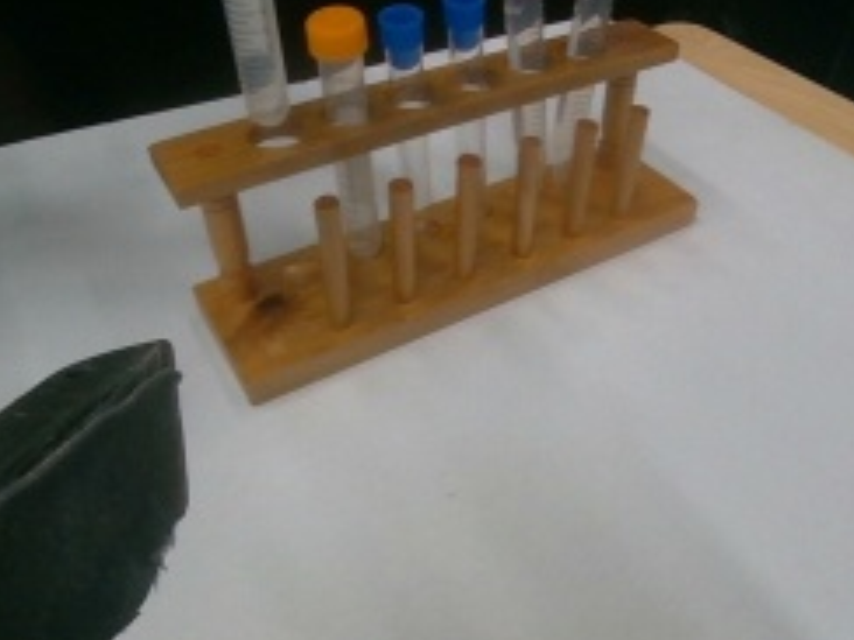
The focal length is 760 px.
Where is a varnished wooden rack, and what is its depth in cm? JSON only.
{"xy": [313, 309], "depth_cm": 32.1}
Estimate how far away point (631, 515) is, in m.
0.27
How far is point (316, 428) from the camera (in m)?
0.29
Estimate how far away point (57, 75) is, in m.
1.10
